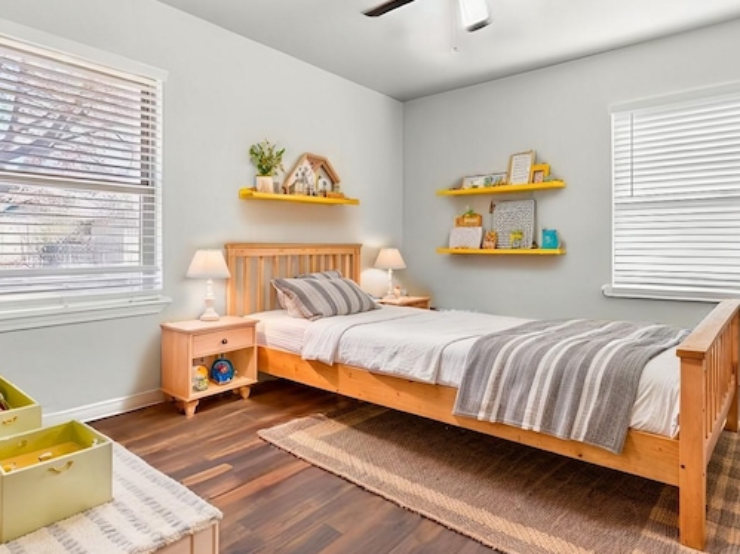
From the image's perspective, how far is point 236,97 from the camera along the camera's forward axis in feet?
11.8

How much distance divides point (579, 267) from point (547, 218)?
0.51 m

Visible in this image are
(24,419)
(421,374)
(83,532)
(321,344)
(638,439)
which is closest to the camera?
(83,532)

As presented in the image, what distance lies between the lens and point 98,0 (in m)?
2.84

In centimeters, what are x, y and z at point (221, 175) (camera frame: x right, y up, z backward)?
(-109, 75, -351)

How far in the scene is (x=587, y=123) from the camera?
4000 millimetres

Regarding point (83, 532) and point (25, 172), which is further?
point (25, 172)

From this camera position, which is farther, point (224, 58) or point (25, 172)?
point (224, 58)

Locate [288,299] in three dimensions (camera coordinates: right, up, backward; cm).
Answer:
(-58, -16, -343)

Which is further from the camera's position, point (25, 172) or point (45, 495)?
point (25, 172)

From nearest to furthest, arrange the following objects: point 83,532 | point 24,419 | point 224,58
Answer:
point 83,532, point 24,419, point 224,58

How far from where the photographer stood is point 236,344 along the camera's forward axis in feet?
10.6

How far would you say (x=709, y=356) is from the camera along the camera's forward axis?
5.70 ft

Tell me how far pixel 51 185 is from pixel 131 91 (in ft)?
2.62

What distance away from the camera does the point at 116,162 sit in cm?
300

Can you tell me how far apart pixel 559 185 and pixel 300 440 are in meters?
2.96

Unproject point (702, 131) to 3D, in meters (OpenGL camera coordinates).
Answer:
(2.48, 1.09, -3.52)

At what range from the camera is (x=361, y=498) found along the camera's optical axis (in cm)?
204

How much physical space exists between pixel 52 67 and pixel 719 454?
410 centimetres

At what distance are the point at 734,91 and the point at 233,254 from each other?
12.5 ft

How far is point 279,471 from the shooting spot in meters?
2.27

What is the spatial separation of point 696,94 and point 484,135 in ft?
5.65

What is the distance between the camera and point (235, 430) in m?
2.79
